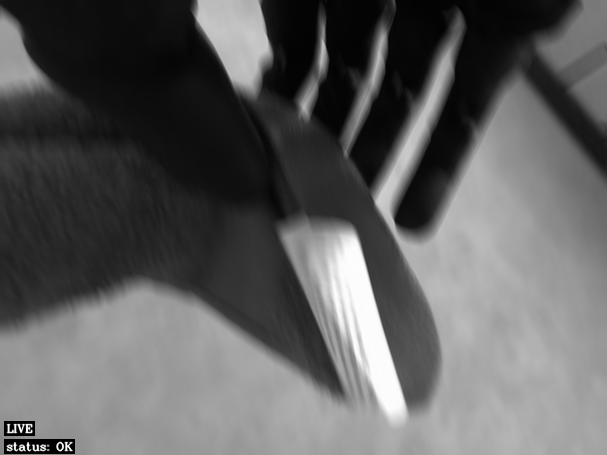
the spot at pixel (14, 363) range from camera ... 42.9 cm
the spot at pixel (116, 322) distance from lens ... 48.6 cm
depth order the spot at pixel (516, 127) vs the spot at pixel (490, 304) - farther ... the spot at pixel (516, 127)
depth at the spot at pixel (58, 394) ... 43.5 cm
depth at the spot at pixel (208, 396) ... 50.0 cm
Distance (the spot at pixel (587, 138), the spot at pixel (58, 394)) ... 144.1 cm
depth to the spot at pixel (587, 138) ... 113.9 cm
